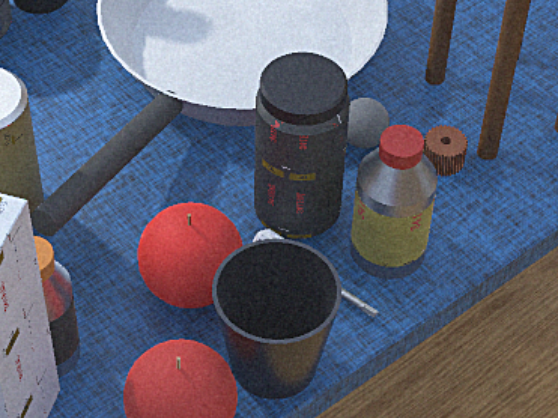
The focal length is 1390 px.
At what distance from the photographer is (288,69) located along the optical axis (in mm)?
959

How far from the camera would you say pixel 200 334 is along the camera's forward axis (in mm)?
985

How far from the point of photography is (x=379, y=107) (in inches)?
42.53

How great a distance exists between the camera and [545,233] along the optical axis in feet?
3.45

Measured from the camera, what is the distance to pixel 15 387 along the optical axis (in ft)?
2.81

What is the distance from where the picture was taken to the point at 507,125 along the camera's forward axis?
112.2cm

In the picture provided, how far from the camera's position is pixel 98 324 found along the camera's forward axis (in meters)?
0.99

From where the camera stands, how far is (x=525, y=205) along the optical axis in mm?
1068

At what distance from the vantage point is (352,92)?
3.745 ft
